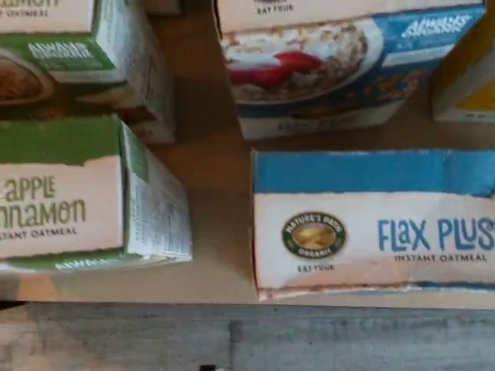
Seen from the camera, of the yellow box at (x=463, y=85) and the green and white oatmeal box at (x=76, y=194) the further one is the yellow box.
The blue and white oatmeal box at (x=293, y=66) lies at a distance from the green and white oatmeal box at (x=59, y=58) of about 120 millimetres.
